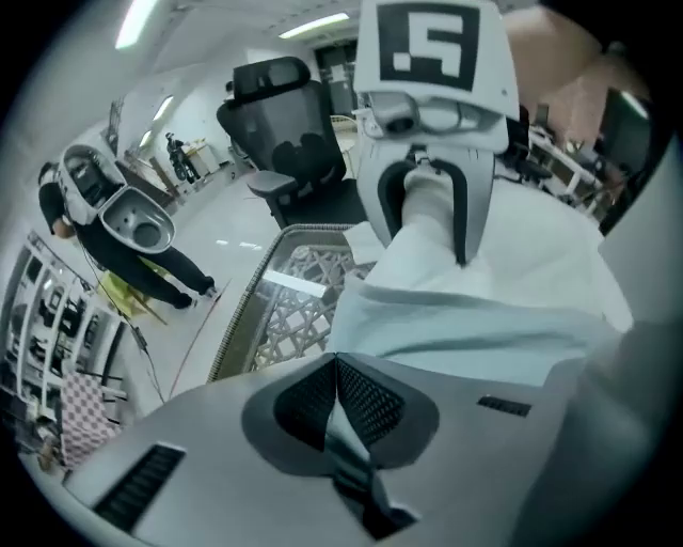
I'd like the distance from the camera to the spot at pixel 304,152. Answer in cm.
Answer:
65.1
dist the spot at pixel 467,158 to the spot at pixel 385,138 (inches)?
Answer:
2.3
